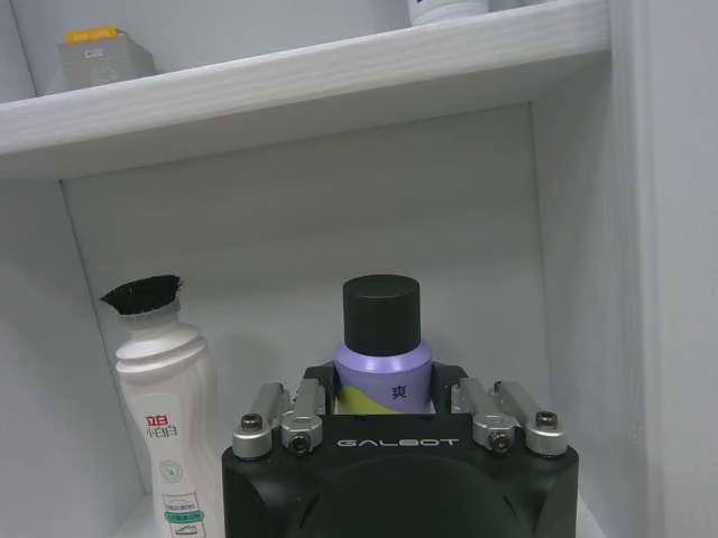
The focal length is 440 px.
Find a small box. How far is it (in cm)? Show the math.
Position in the image: (95, 50)
Edge pixels: (61, 62), (142, 47)
Size in the image = sqrt((142 - 61)**2 + (62 - 47)**2) = 82 px
Real size ~ 3.7 cm
Depth = focal length * real size / size in the image = 440 * 3.7 / 82 = 19.9 cm
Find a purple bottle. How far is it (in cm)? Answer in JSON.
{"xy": [384, 376], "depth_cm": 18.8}
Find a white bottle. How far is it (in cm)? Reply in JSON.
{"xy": [166, 409], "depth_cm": 19.1}
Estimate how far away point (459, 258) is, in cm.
24.7
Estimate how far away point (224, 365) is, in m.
0.271
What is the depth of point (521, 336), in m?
0.254
